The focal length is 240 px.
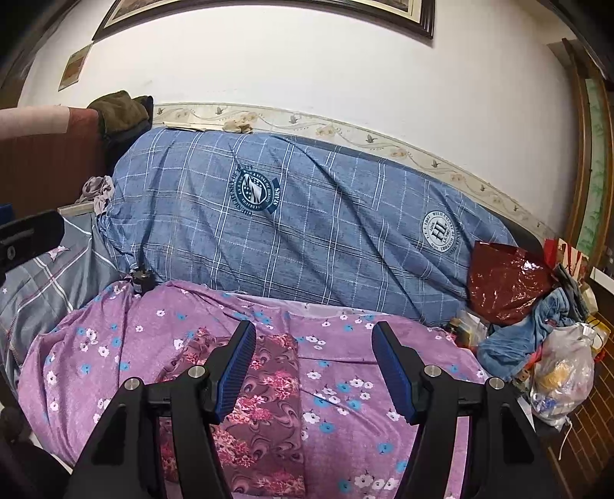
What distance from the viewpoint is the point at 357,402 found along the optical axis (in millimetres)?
359

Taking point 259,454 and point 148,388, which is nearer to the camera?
point 148,388

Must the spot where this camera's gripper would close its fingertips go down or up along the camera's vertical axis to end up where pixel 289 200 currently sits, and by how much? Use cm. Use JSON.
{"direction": "up", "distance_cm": 19.8}

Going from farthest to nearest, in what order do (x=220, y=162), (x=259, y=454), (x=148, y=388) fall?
(x=220, y=162)
(x=259, y=454)
(x=148, y=388)

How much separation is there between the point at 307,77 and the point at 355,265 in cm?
74.5

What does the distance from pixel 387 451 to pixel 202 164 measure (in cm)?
77.0

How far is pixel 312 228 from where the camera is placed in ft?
1.972

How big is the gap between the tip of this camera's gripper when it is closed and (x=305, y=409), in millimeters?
286

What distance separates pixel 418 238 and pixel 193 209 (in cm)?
63.2

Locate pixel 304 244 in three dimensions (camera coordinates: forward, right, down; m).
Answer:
(0.590, -0.017, -0.046)

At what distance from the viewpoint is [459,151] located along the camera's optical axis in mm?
818

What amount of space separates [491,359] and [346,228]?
0.552 m

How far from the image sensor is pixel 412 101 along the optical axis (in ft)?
2.440

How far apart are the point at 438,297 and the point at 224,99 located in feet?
3.451

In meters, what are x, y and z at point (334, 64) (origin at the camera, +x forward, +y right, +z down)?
(0.685, 0.092, -0.785)

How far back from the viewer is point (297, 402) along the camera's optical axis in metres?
0.315

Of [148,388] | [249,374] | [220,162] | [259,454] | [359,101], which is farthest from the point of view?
[359,101]

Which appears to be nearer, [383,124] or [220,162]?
[220,162]

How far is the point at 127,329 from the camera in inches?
14.28

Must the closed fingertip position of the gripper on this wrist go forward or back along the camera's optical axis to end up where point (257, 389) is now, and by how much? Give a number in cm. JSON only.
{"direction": "forward", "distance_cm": 19.1}

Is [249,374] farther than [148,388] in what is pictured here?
Yes

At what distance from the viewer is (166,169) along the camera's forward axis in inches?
21.93

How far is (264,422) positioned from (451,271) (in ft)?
2.131

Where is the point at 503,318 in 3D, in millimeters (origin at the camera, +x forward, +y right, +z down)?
(523, 580, 168)

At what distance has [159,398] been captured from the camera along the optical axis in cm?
6.1

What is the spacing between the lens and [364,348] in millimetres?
506

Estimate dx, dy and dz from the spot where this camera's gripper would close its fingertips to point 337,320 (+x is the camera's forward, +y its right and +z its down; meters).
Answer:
(0.460, 0.065, 0.111)
